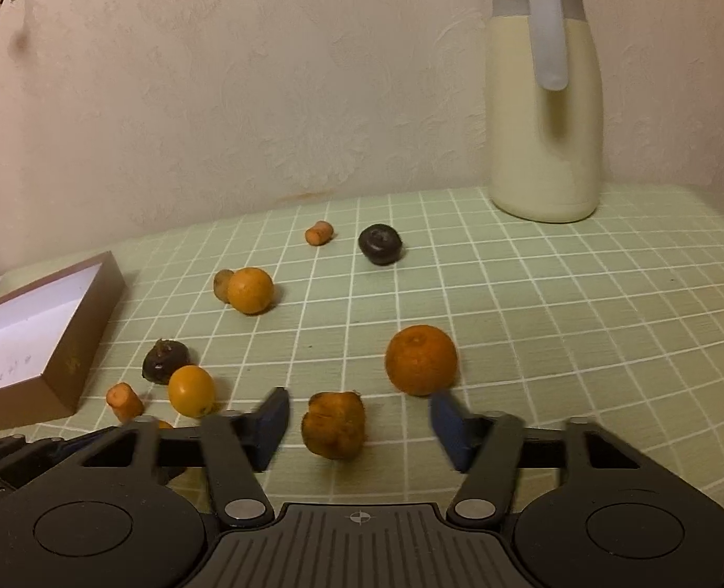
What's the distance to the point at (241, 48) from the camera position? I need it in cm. Estimated at 40.1 cm.
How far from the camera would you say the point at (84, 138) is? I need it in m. Its depth is about 0.454 m.
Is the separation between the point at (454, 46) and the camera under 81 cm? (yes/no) Yes.
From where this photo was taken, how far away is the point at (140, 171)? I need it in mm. Maybe 492 mm.
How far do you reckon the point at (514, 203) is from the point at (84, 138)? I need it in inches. It's about 23.9 in.
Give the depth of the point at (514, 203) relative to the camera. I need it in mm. Its depth is about 389 mm.
